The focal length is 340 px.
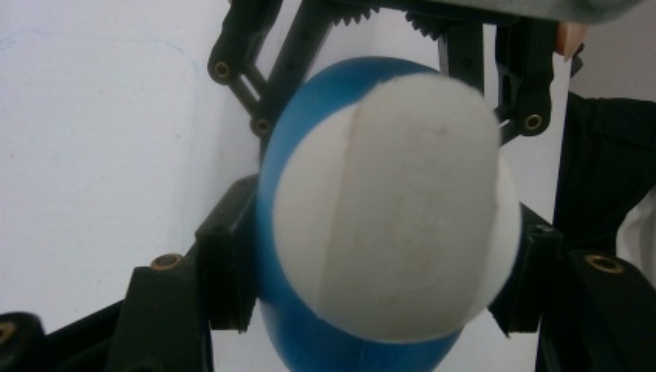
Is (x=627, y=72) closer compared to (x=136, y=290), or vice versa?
(x=136, y=290)

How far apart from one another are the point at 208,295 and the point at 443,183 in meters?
0.057

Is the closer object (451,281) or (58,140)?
(451,281)

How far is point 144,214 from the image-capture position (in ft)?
0.911

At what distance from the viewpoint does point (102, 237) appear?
27.9 cm

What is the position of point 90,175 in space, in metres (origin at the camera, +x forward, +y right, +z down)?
(0.278, -0.199, -0.009)

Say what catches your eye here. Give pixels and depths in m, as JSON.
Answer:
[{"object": "bottle", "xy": [387, 217], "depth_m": 0.061}]

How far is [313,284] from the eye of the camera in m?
0.065

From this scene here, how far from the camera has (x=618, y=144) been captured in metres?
0.355

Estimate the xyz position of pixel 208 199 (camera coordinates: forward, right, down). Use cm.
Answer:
(27.7, -9.9, 1.1)

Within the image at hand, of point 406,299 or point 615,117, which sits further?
point 615,117

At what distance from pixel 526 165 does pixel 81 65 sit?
1.239 ft

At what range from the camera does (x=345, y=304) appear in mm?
65

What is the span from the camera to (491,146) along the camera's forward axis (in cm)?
6.0

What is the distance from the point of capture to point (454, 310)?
2.57 inches

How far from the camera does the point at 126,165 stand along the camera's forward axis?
0.911 feet

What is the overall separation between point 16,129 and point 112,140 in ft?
0.269

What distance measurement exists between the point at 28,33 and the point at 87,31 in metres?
0.049
